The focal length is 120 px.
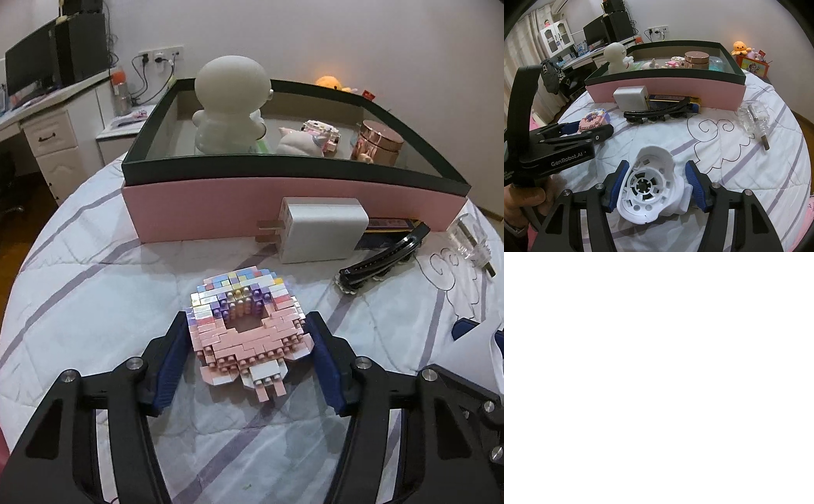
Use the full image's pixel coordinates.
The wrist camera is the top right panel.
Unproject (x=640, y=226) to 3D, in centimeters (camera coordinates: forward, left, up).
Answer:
(8.7, 1.6, -8.9)

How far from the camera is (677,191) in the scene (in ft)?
0.268

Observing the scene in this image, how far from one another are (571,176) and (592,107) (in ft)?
0.495

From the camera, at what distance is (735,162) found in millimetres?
107

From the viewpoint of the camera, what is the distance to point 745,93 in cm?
16.6

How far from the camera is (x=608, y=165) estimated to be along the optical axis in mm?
134

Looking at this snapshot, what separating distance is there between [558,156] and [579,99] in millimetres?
251

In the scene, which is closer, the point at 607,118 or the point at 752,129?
the point at 752,129

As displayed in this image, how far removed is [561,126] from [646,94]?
148 millimetres

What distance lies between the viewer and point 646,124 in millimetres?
165

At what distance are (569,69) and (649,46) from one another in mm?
1786

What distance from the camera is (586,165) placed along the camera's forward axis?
139mm

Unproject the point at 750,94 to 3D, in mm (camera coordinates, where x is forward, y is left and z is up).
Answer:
(162, -173, 71)

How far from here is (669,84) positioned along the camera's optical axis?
154 mm

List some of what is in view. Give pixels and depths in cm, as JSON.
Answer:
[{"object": "white plug housing", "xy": [651, 185], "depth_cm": 9.5}]

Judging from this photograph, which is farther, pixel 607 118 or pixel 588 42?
pixel 588 42

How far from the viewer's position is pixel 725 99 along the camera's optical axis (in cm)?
14.2

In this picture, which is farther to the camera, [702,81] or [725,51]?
[725,51]
